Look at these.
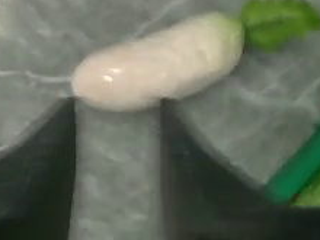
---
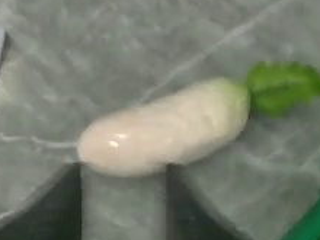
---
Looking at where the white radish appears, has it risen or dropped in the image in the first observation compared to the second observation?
risen

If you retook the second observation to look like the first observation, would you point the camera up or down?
down

